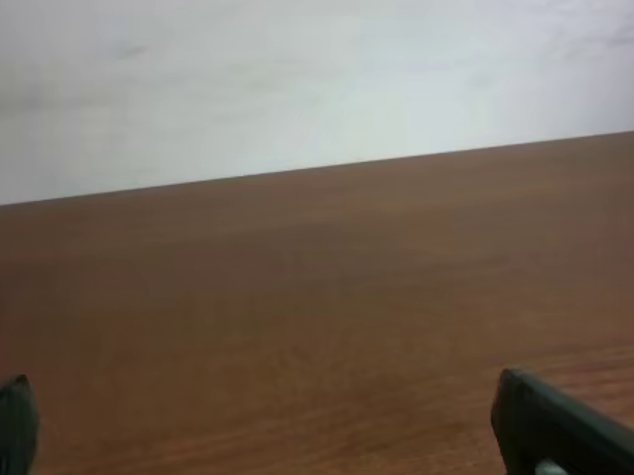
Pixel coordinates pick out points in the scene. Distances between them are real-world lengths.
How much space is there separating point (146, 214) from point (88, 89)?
0.531 feet

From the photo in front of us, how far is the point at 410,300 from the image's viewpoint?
39.9 centimetres

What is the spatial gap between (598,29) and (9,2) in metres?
0.724

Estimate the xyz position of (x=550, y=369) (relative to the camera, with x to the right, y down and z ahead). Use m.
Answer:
(0.156, 0.089, 0.337)

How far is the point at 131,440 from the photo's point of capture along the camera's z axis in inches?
10.99

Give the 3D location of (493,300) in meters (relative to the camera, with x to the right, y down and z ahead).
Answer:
(0.141, 0.051, 0.400)

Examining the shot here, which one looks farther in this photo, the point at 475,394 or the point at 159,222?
the point at 159,222

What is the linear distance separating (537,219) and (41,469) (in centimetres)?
49.2

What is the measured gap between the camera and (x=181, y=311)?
15.12 inches

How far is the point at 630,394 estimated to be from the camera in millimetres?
320

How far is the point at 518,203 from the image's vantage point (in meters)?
0.550

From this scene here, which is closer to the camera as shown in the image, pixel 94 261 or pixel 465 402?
pixel 465 402

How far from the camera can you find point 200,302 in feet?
1.298

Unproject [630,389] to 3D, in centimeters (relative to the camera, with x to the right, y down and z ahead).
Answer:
(19.9, 9.7, 32.4)

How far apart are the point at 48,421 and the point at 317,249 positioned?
0.886 ft

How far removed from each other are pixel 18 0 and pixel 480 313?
1.795 feet

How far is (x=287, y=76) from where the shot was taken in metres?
0.577

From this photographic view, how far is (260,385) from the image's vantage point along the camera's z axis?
1.047 feet

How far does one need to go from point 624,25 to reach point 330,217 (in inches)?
19.49

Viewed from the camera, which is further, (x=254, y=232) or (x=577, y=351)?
(x=254, y=232)

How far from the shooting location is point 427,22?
1.946 feet

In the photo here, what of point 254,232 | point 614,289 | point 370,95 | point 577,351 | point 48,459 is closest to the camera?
point 48,459

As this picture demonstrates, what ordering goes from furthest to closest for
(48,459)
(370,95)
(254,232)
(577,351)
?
(370,95) → (254,232) → (577,351) → (48,459)
